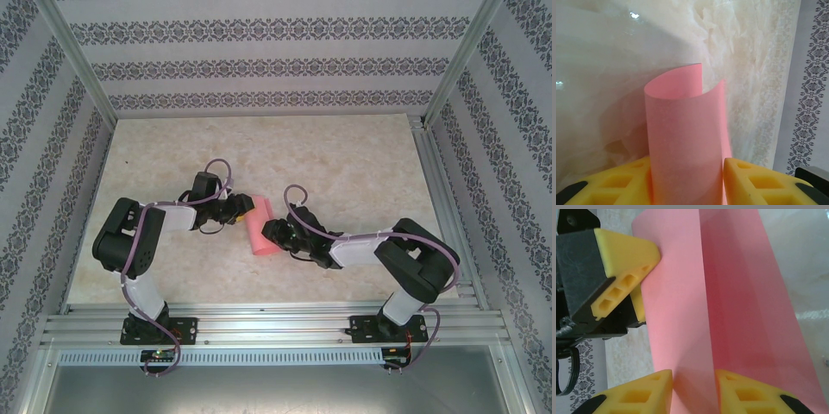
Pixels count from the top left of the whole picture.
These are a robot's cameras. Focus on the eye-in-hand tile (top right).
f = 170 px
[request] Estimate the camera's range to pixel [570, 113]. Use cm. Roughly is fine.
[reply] 7
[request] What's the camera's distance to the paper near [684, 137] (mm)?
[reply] 71
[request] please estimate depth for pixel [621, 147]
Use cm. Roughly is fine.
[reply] 10
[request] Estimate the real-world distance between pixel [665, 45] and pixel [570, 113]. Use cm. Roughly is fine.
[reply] 7
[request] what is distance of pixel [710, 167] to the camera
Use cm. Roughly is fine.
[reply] 8
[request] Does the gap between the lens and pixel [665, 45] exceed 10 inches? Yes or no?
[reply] no
